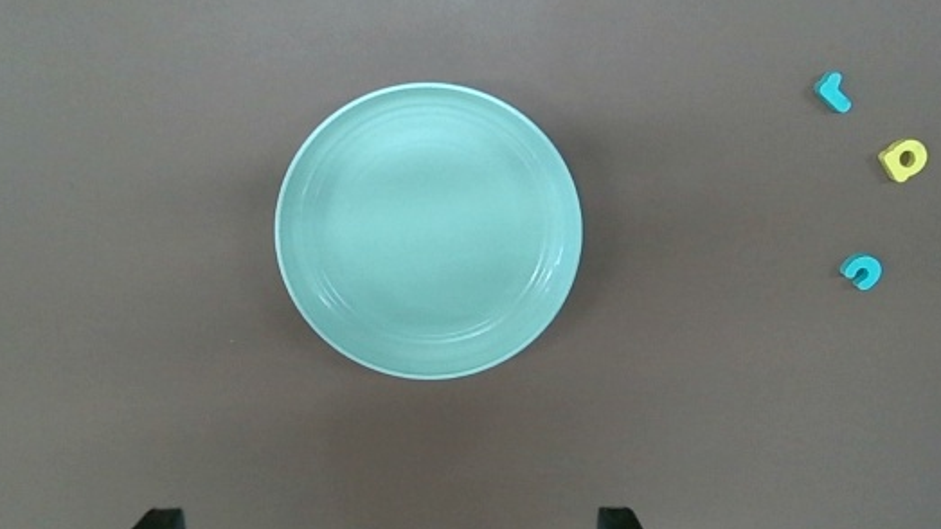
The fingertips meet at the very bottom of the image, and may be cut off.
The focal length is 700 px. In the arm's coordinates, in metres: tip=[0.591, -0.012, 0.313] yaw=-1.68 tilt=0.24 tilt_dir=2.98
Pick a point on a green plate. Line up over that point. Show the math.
Green plate: pixel (429, 229)
Where the gripper would land: (426, 202)
Gap right in the image ≈ 0.001 m
Gap up in the image ≈ -0.019 m
Image right, in the arm's axes = (cos(yaw), sin(yaw)) = (cos(-1.68), sin(-1.68)) = (-0.109, -0.994)
Image up, in the arm's axes = (-sin(yaw), cos(yaw)) = (0.994, -0.109)
Move = gap right × image right + gap up × image up = 0.001 × (-0.109, -0.994) + (-0.019) × (0.994, -0.109) = (-0.019, 0.001) m
Target = tip + move = (0.591, -0.012) + (-0.019, 0.001) = (0.572, -0.011) m
Distance to move = √((-0.019)² + 0.001²) = 0.019 m
Lined up already (within 0.02 m)? 0.019 < 0.02, so yes
